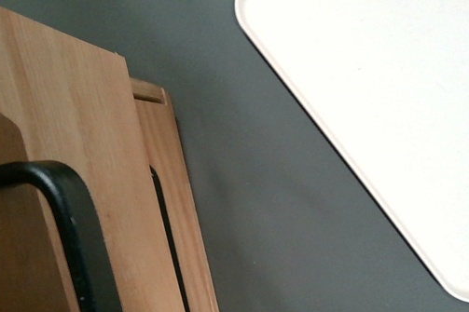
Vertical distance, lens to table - 36 cm.
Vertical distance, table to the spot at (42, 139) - 23 cm.
